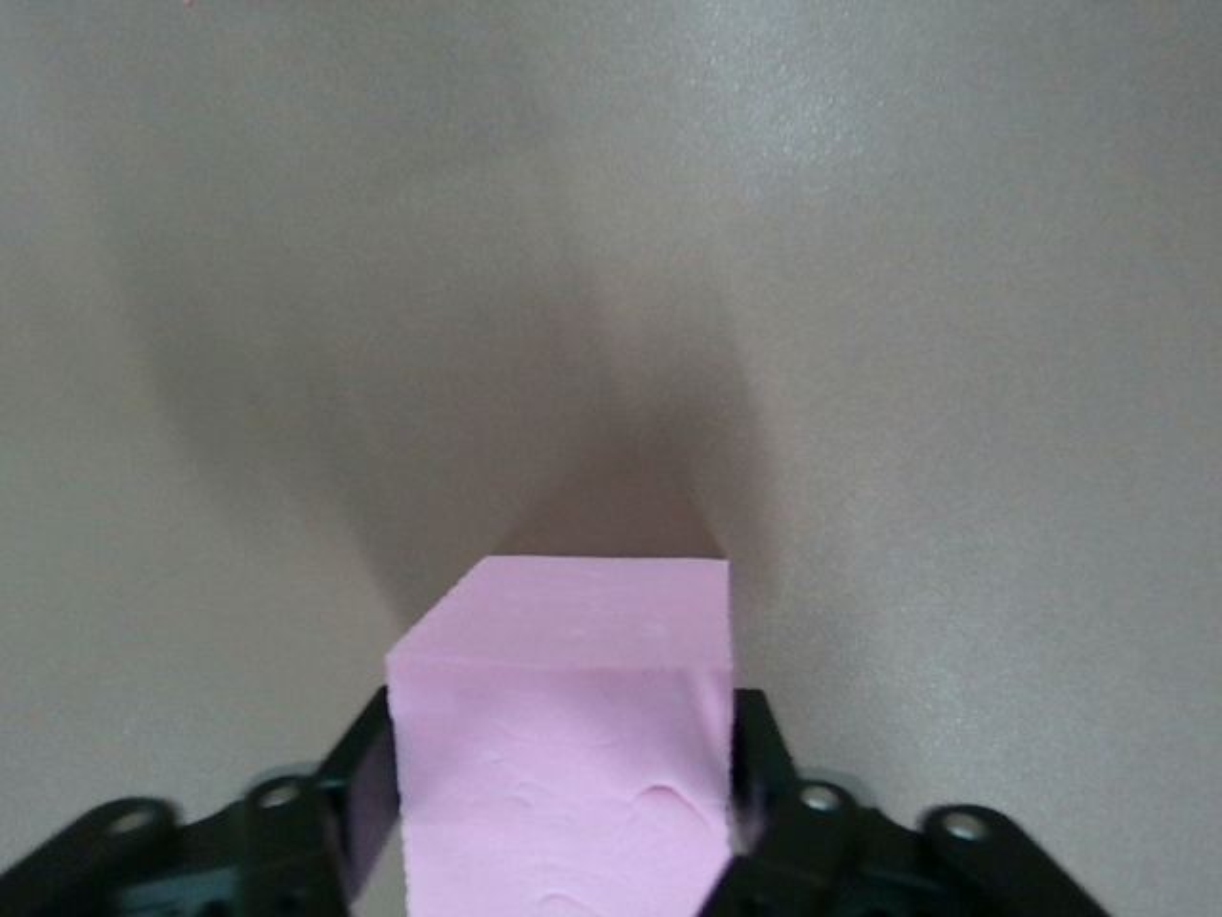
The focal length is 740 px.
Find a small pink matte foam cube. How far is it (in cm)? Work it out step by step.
Position in the image: (562, 688)
Edges: (396, 736), (728, 736)
Size in the image = 728 - 396 = 332 px
Actual size ≈ 5.9 cm
Distance = focal length * actual size / size in the image = 740 * 5.9 / 332 = 13.2 cm
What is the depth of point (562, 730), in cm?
12.8
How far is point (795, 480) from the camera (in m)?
0.176
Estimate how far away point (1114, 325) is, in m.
0.161
